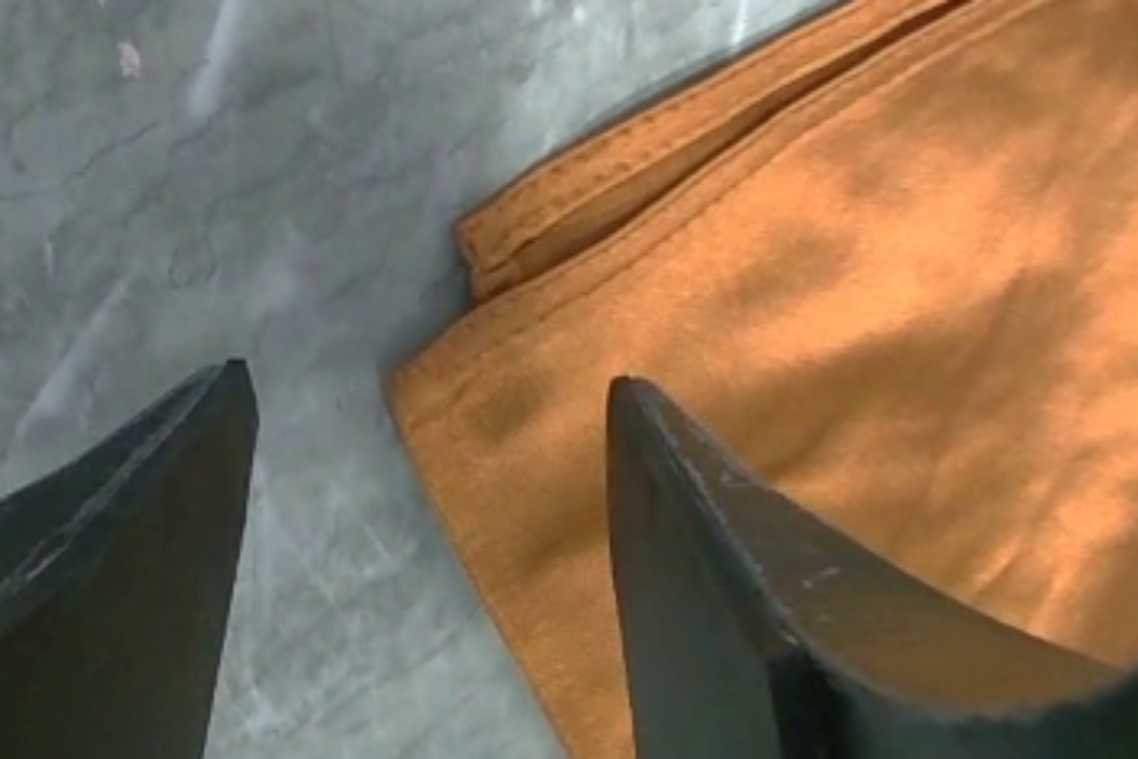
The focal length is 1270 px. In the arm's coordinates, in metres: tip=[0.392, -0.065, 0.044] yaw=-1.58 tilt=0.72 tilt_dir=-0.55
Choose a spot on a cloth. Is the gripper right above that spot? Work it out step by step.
Cloth: at (1081, 264)
Spot straight below the gripper: (341, 318)
Error right in the image ≈ 0.144 m
Error up in the image ≈ -0.009 m (measured parallel to the ground, though from here the point appears above the landing spot)
Image right, in the arm's axes = (cos(yaw), sin(yaw)) = (cos(-1.58), sin(-1.58)) = (-0.009, -1.000)
Image up, in the arm's axes = (-sin(yaw), cos(yaw)) = (1.000, -0.009)
Move = error right × image right + error up × image up = 0.144 × (-0.009, -1.000) + (-0.009) × (1.000, -0.009) = (-0.010, -0.144) m
Target = tip + move = (0.392, -0.065) + (-0.010, -0.144) = (0.382, -0.209) m
Length of the move = √((-0.010)² + (-0.144)²) = 0.144 m
Lined up (within 0.02 m)? 0.144 ≥ 0.02, so no
